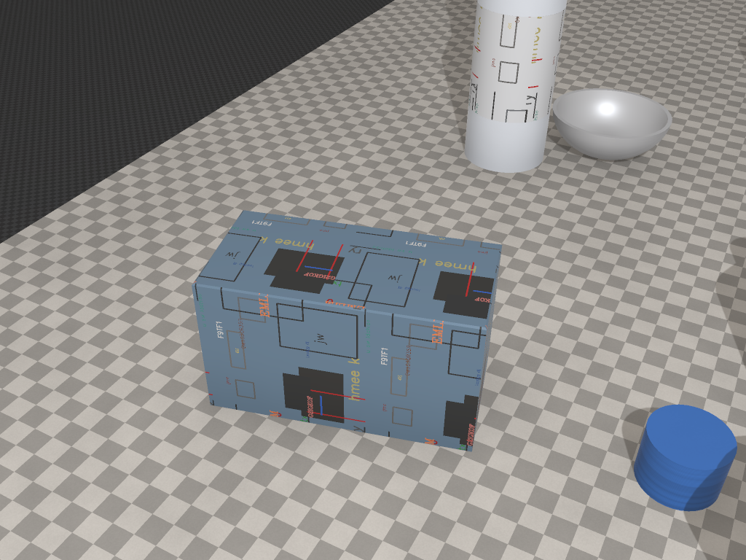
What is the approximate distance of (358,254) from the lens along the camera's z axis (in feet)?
1.226

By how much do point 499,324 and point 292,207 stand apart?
0.578ft

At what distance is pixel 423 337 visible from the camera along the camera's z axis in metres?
0.342

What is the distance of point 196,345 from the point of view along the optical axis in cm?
43.6

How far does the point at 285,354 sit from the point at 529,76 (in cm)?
29.1

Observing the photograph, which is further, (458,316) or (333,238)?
(333,238)

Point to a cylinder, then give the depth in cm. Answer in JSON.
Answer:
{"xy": [684, 457], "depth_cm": 34.1}

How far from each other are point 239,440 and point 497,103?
1.013ft

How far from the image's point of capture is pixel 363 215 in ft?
1.784

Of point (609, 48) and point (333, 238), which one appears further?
point (609, 48)

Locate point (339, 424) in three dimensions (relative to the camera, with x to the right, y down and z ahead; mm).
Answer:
(-16, 69, 386)

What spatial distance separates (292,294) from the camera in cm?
34.9

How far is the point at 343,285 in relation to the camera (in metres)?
0.355

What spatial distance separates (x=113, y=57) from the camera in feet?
7.831

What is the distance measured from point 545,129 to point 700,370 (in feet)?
0.758

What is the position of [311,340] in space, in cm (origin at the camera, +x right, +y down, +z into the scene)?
(-2.7, 2.7, 35.8)

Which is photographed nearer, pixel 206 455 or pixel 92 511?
pixel 92 511

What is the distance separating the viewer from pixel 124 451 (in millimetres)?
376
